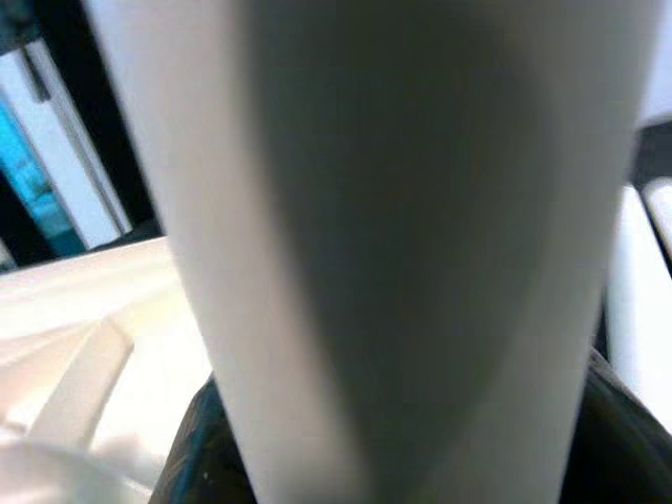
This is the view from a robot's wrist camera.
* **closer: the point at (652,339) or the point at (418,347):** the point at (418,347)
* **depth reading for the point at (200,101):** 4.4 centimetres
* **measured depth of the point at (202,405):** 6.7 centimetres
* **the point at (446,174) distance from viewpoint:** 4.4 centimetres
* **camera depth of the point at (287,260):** 4.7 centimetres
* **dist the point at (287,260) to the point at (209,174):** 1.2 centimetres
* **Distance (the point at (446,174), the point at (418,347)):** 2.0 centimetres
